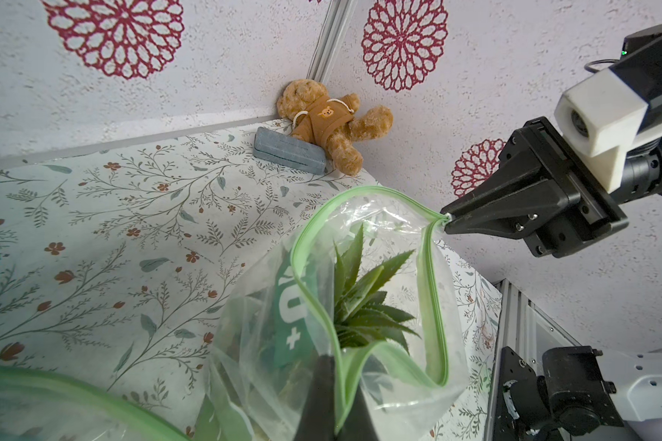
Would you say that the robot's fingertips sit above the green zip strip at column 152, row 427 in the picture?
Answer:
Yes.
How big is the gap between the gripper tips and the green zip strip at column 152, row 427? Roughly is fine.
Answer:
The fingertips are 258mm from the green zip strip at column 152, row 427.
